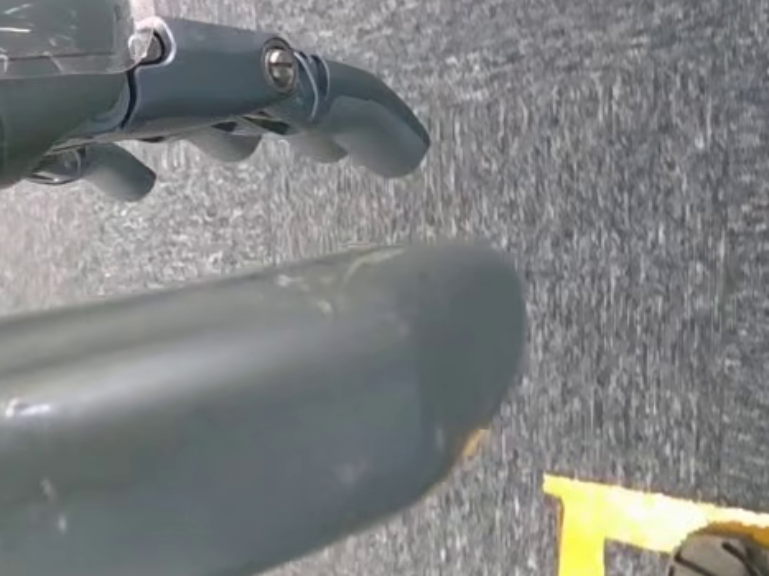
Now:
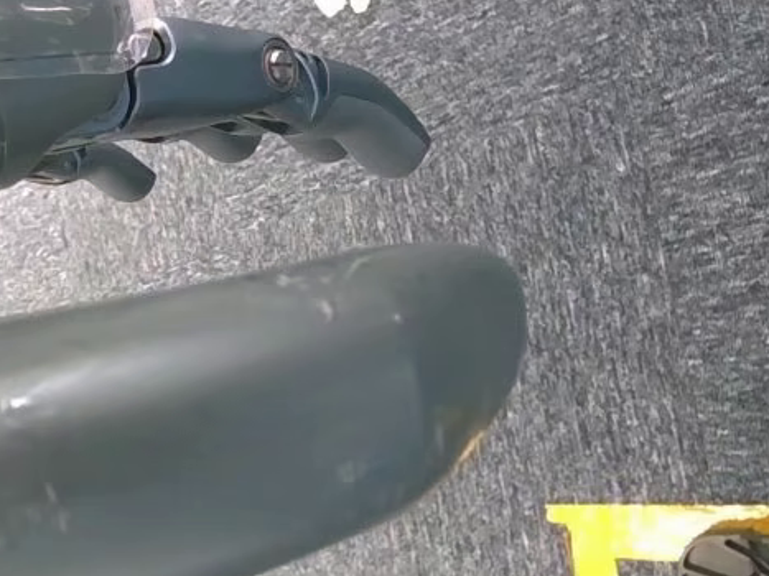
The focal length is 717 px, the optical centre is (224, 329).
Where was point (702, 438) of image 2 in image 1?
[721, 440]
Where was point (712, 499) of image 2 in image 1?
[716, 499]
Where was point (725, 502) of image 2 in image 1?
[729, 505]
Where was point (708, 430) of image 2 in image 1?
[730, 433]
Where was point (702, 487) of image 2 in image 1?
[709, 487]
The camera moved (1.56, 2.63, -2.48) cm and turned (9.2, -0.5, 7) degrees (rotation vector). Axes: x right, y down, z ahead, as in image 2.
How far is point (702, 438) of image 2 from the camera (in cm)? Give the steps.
Same point in image 1: (721, 440)
Lens distortion: small
Corrected for the turn = (721, 440) rotated by (-9.2, 0.5, -7) degrees = (764, 497)
Parallax in x = 764 - 702 = 62 px
Pixels from centre = 764 - 224 = 540 px
Depth = (focal length * move right - pixels from centre * move ahead) / parallax = (717 * 1.56 - 540 * (-2.48)) / 62 = (1118.52 - (-1339.2)) / 62 = 2457.72 / 62 = 39.6 cm
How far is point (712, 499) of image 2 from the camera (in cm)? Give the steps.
Same point in image 1: (716, 499)
Lens distortion: too large to triangulate
Depth by eye: about 39.9 cm
